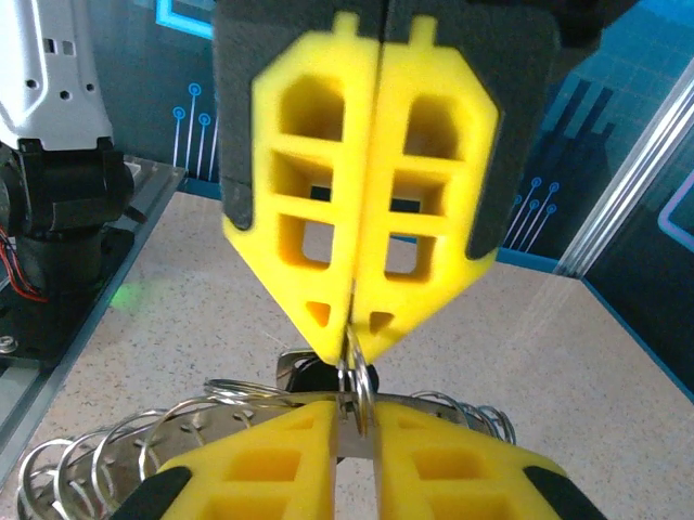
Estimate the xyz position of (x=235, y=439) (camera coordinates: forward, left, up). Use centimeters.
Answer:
(7.3, 2.0, -3.0)

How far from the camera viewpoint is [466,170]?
0.232ft

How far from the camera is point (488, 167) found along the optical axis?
70 millimetres

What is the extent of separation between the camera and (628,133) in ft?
2.282

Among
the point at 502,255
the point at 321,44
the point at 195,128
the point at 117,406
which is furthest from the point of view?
the point at 502,255

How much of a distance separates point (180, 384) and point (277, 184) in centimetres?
32.0

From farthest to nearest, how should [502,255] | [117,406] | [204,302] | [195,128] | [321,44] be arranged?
1. [502,255]
2. [195,128]
3. [204,302]
4. [117,406]
5. [321,44]

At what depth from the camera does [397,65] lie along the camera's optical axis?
6.5 centimetres

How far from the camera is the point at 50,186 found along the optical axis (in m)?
0.301

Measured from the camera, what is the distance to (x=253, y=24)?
6.4 centimetres

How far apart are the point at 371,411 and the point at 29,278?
389mm

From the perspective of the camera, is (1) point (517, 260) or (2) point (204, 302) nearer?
(2) point (204, 302)

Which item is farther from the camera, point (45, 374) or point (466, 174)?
point (45, 374)

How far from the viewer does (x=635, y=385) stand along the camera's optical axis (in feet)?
1.773

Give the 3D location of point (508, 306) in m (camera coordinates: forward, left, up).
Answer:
(0.613, -0.231, -0.060)

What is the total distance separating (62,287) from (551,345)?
561 millimetres

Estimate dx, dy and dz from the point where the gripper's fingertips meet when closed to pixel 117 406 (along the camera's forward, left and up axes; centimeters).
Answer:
(22.1, 17.4, -7.2)

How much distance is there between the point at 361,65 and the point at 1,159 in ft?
1.144

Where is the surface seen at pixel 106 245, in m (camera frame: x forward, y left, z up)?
(0.452, 0.259, 0.020)

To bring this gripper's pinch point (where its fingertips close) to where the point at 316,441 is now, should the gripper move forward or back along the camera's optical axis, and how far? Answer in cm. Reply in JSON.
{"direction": "back", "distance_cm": 2.1}

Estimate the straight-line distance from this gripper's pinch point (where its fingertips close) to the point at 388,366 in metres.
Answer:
0.353

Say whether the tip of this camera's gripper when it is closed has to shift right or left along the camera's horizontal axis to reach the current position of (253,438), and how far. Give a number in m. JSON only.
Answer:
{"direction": "left", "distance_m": 0.018}

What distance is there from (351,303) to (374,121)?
0.114 feet

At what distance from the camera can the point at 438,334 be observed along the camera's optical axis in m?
0.508

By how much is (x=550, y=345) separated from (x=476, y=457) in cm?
55.6

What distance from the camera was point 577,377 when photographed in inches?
20.38

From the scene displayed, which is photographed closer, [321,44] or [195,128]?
[321,44]
